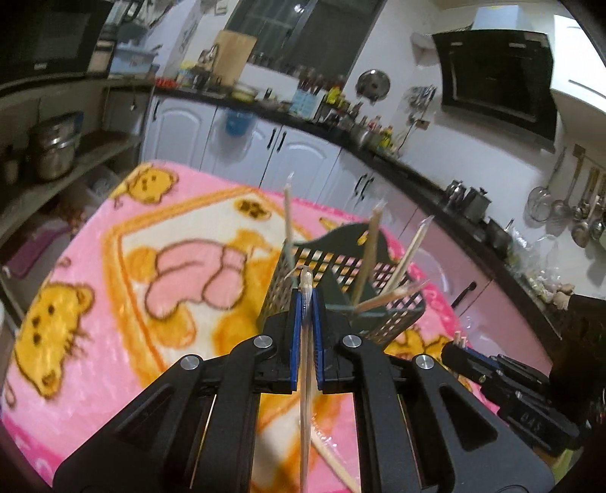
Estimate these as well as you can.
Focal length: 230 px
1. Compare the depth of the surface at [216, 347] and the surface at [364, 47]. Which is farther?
The surface at [364, 47].
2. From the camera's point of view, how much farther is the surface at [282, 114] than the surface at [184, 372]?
Roughly 3.9 feet.
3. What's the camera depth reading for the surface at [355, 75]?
Roughly 5.2 feet.
